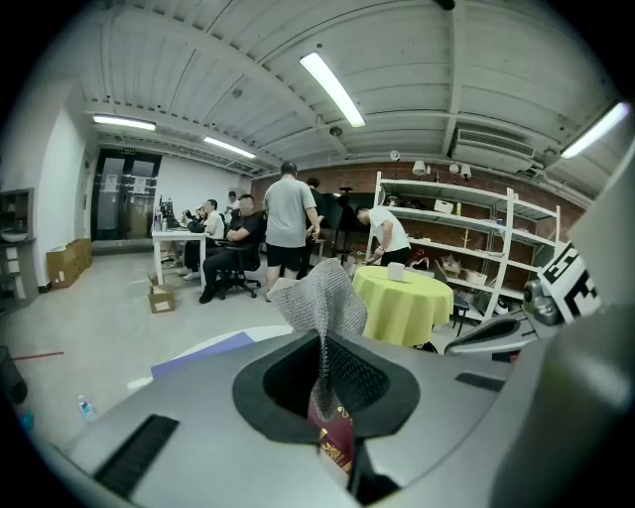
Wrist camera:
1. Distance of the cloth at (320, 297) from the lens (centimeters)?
11.5 centimeters
